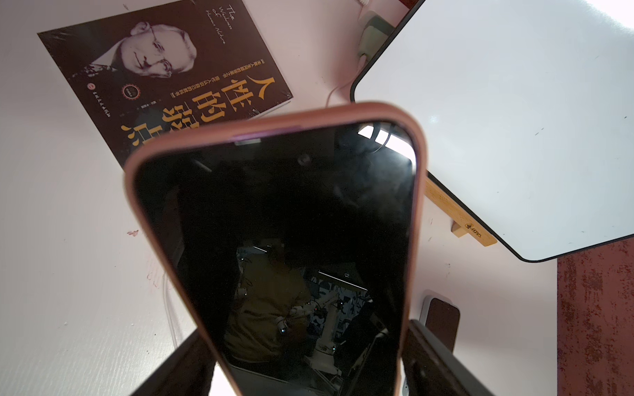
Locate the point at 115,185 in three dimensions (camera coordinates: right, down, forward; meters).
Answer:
(-0.209, -0.012, 0.234)

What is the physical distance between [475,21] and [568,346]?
0.699m

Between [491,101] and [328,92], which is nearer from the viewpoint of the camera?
[491,101]

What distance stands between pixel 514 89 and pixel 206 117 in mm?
334

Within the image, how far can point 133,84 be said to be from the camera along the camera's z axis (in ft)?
0.783

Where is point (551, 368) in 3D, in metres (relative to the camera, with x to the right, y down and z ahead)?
(0.484, 0.332, 0.495)

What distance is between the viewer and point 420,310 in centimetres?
37.5

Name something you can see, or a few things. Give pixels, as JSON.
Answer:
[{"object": "phone", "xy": [274, 245]}]

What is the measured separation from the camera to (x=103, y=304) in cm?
22.0

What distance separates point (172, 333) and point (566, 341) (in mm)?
792

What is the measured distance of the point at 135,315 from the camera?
9.03 inches

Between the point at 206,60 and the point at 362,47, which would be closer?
the point at 206,60

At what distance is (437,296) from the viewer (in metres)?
0.392

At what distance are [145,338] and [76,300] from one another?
0.234 ft

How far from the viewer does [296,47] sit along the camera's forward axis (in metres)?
0.334

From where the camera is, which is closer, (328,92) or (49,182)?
(49,182)

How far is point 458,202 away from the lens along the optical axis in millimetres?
359

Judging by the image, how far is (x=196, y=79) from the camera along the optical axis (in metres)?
0.264
